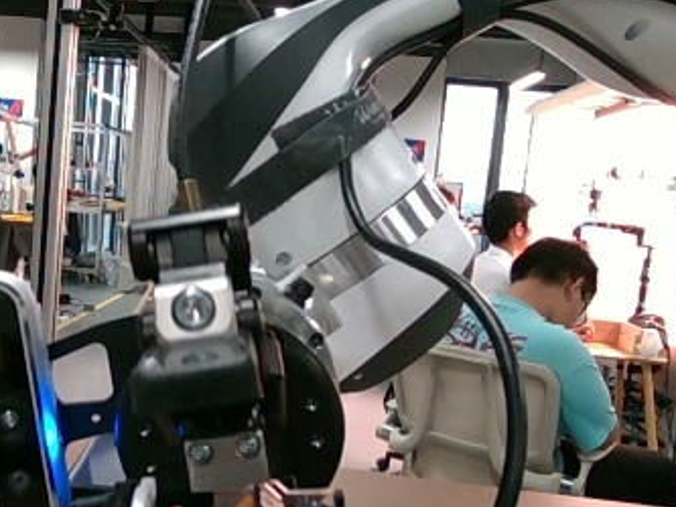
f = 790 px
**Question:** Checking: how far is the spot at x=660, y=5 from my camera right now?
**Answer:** 16.5 in

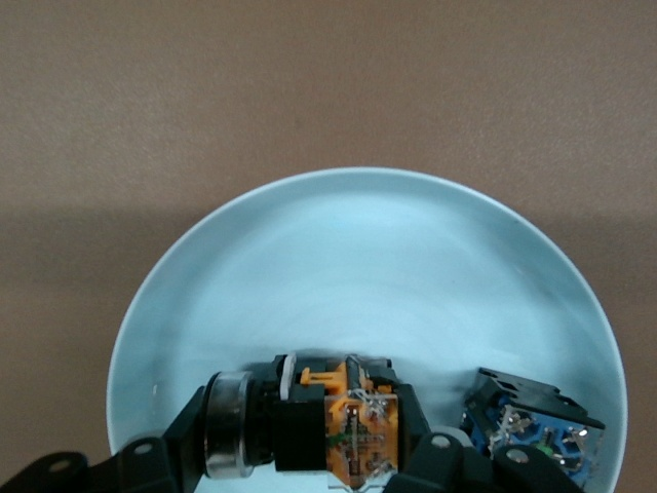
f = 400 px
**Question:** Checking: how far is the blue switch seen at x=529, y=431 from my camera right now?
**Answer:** 5.1 in

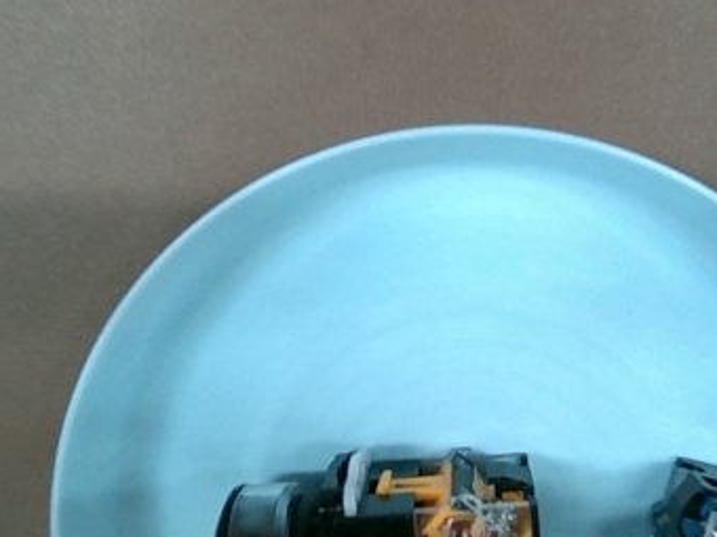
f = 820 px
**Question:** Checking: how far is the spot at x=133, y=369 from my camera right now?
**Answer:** 7.4 in

